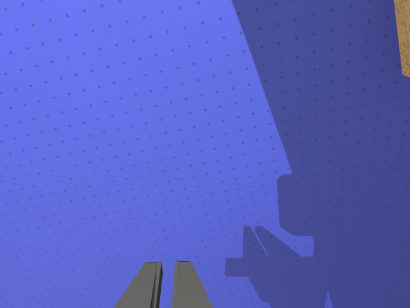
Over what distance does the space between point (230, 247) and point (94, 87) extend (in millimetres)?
220

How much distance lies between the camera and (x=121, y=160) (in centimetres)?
24.5

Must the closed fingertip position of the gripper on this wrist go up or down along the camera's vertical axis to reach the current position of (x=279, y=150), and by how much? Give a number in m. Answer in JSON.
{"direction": "up", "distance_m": 0.042}

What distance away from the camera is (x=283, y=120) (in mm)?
228

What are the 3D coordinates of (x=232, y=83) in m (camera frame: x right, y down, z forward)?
(0.021, -0.054, 0.210)

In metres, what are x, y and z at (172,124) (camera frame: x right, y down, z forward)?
(-0.027, -0.024, 0.227)

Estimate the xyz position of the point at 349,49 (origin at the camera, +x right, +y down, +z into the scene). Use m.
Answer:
(0.106, -0.076, 0.199)

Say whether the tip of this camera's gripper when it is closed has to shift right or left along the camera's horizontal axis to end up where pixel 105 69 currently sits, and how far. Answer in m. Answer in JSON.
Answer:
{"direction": "left", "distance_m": 0.062}

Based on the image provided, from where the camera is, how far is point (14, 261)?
0.315 m

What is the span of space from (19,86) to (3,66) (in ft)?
0.054

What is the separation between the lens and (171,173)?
254 millimetres

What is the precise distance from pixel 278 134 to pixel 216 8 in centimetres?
11.1

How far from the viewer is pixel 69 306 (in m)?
0.366

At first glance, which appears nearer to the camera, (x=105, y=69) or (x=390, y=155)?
(x=105, y=69)

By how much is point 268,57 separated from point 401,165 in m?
0.170

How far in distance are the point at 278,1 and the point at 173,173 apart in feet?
0.530

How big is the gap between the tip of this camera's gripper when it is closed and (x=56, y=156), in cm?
19.3

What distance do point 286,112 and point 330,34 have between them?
6.3 cm

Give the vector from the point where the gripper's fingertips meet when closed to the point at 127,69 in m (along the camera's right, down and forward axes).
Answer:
(-0.046, -0.102, 0.108)

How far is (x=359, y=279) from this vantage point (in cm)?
34.8

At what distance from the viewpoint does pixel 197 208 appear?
278 mm

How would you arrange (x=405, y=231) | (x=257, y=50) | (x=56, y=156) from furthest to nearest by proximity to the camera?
1. (x=405, y=231)
2. (x=56, y=156)
3. (x=257, y=50)

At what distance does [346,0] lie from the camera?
0.182m

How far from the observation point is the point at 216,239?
303 mm

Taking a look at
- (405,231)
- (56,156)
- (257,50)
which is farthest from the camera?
(405,231)

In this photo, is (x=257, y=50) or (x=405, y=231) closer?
(x=257, y=50)

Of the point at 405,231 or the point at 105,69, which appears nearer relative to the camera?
the point at 105,69
